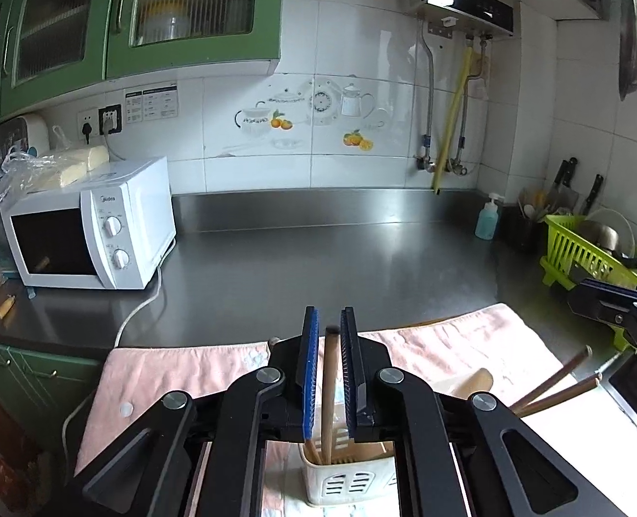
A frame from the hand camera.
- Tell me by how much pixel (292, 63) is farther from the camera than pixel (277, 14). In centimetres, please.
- ~31.6 cm
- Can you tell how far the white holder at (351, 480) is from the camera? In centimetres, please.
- ~20.9 cm
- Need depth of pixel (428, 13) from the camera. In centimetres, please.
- ~62.5 cm
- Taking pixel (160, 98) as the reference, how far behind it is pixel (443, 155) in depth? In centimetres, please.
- ~23.5 cm
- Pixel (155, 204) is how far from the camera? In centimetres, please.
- ~66.8 cm
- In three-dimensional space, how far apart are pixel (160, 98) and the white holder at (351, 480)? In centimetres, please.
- ~95.7 cm
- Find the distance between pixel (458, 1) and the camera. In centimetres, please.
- ~54.1 cm
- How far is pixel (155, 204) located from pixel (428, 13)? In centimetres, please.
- ~93.2 cm
